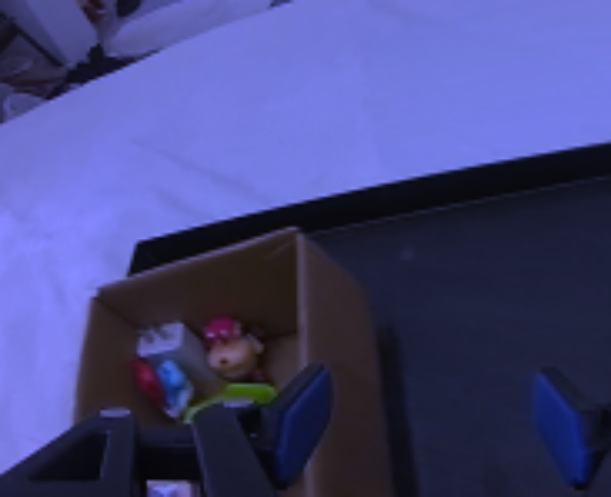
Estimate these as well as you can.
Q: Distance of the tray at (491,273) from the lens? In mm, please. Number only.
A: 331
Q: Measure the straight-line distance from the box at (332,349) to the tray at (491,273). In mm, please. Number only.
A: 127
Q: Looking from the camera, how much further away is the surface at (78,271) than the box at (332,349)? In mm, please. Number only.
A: 250
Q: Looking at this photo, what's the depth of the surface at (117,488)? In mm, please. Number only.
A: 73
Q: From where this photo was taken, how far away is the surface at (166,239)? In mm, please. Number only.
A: 425
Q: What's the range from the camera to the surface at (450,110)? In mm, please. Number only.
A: 429
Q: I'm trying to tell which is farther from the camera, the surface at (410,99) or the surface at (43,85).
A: surface at (43,85)
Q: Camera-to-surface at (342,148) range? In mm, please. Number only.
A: 455
